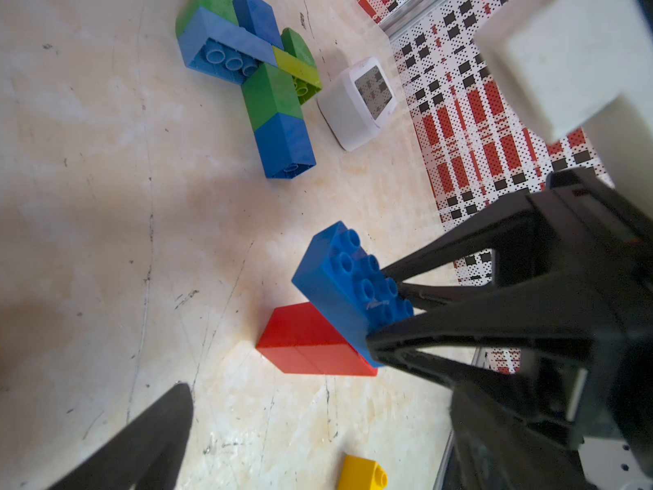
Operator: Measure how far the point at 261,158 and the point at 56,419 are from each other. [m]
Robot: 0.187
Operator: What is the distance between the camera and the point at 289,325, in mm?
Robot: 179
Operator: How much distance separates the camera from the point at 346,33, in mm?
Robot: 445
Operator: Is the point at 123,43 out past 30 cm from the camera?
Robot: No.
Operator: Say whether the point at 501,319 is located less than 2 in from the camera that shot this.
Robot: No.
